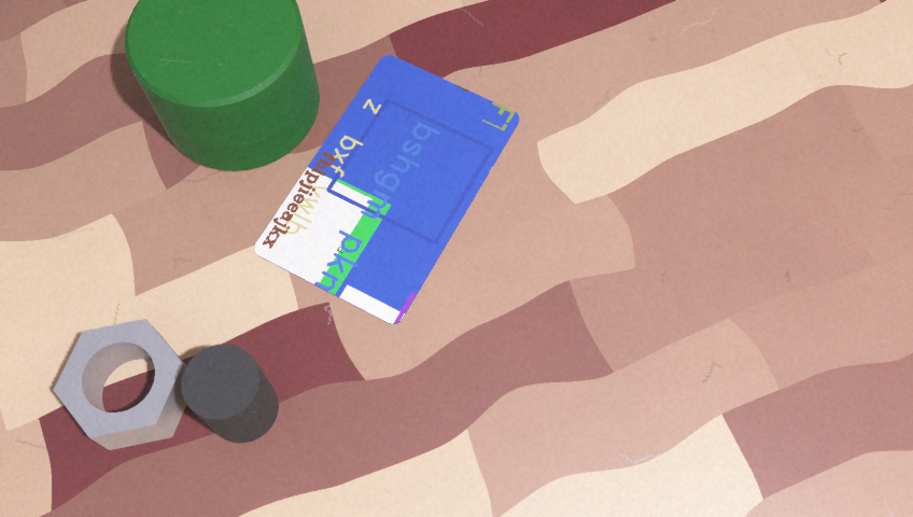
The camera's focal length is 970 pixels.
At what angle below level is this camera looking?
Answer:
About 67°.
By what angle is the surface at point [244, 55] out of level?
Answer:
About 0°.
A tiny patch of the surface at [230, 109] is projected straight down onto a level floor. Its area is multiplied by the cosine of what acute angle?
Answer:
About 89°.
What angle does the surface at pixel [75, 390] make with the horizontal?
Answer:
About 1°.
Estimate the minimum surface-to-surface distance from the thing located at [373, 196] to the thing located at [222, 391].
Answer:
About 3.3cm.
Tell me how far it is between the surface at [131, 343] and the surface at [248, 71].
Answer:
About 8.6cm.
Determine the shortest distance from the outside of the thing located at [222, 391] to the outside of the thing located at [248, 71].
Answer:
About 6.9cm.
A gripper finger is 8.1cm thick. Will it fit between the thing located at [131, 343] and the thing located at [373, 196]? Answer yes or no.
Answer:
No.
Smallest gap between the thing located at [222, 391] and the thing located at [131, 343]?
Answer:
About 0.6cm.
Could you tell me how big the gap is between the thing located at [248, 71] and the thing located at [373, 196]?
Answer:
About 0.6cm.
